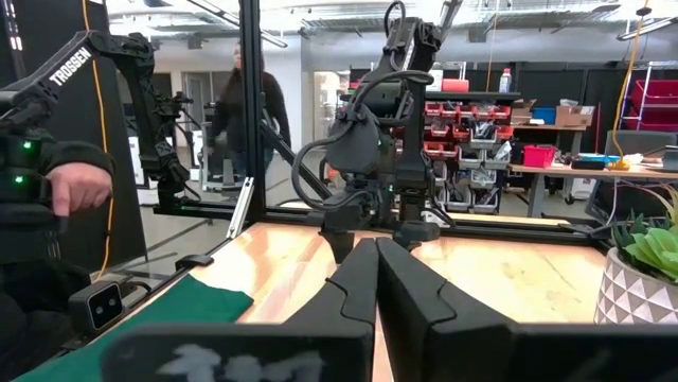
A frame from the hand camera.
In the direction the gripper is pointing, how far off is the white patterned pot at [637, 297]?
15.0 centimetres

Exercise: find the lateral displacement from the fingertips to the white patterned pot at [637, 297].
Right by 24.7 centimetres

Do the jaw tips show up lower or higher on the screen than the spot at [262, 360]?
Higher

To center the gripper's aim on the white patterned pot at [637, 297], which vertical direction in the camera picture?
Down

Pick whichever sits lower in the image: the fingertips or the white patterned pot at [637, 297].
The white patterned pot at [637, 297]

